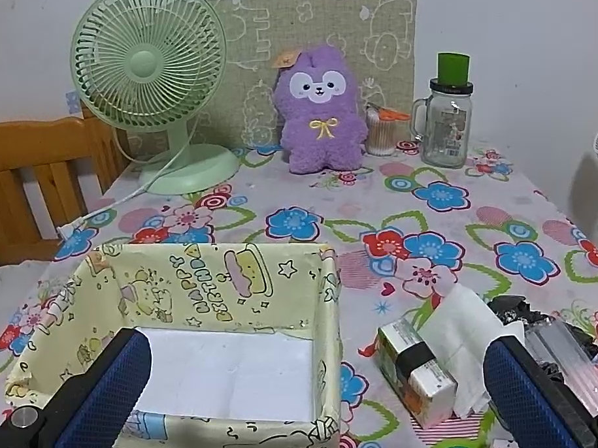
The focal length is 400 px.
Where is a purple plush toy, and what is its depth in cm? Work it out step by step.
Location: (315, 93)
Edges: (283, 116), (357, 103)
Apparent span = √((357 - 283)² + (116 - 103)²) = 75 px
True span ≈ 12.3 cm
Distance = focal length · true span / apparent span = 400 · 12.3 / 75 = 65.6 cm
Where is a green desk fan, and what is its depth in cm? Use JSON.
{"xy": [148, 46], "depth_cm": 44.2}
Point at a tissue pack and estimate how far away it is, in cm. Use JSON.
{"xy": [425, 388], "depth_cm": 23.5}
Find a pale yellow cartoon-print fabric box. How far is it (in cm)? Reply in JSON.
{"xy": [196, 287], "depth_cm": 30.4}
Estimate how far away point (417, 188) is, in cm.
58.3
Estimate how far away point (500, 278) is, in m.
0.397
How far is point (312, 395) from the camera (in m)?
0.277
